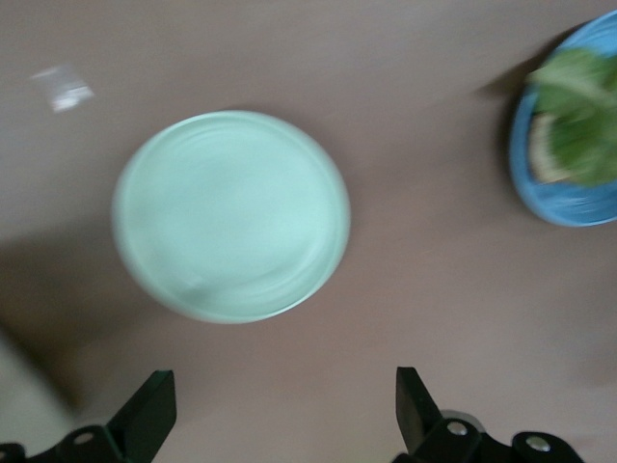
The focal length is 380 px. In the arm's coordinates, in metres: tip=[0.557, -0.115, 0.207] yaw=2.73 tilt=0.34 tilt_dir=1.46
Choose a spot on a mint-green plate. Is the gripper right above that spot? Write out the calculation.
Mint-green plate: at (232, 204)
Where the gripper would land: (276, 214)
Gap right in the picture ≈ -0.039 m
Gap up in the picture ≈ 0.012 m
Picture right, in the arm's axes = (cos(yaw), sin(yaw)) = (cos(2.73), sin(2.73)) = (-0.916, 0.400)
Picture up, in the arm's axes = (-sin(yaw), cos(yaw)) = (-0.400, -0.916)
Move = gap right × picture right + gap up × picture up = -0.039 × (-0.916, 0.400) + 0.012 × (-0.400, -0.916) = (0.031, -0.027) m
Target = tip + move = (0.557, -0.115) + (0.031, -0.027) = (0.588, -0.142) m
Length of the move = √(0.031² + (-0.027)²) = 0.041 m
Lined up (within 0.02 m)? 0.041 ≥ 0.02, so no
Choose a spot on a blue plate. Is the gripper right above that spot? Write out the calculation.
Blue plate: at (562, 203)
Where the gripper would land: (276, 214)
Gap right in the picture ≈ 0.298 m
Gap up in the picture ≈ -0.007 m, after correcting for the viewing angle (in raw pixels, the point is above the landing spot)
Picture right, in the arm's axes = (cos(yaw), sin(yaw)) = (cos(2.73), sin(2.73)) = (-0.916, 0.400)
Picture up, in the arm's axes = (-sin(yaw), cos(yaw)) = (-0.400, -0.916)
Move = gap right × picture right + gap up × picture up = 0.298 × (-0.916, 0.400) + (-0.007) × (-0.400, -0.916) = (-0.270, 0.126) m
Target = tip + move = (0.557, -0.115) + (-0.270, 0.126) = (0.287, 0.011) m
Length of the move = √((-0.270)² + 0.126²) = 0.298 m
Lined up (within 0.02 m)? 0.298 ≥ 0.02, so no
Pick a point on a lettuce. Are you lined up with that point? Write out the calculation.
Lettuce: at (576, 81)
Where the gripper would land: (276, 214)
Gap right in the picture ≈ 0.256 m
Gap up in the picture ≈ 0.112 m
Picture right, in the arm's axes = (cos(yaw), sin(yaw)) = (cos(2.73), sin(2.73)) = (-0.916, 0.400)
Picture up, in the arm's axes = (-sin(yaw), cos(yaw)) = (-0.400, -0.916)
Move = gap right × picture right + gap up × picture up = 0.256 × (-0.916, 0.400) + 0.112 × (-0.400, -0.916) = (-0.279, 0.000) m
Target = tip + move = (0.557, -0.115) + (-0.279, 0.000) = (0.278, -0.115) m
Length of the move = √((-0.279)² + 0.000²) = 0.279 m
Lined up (within 0.02 m)? 0.279 ≥ 0.02, so no
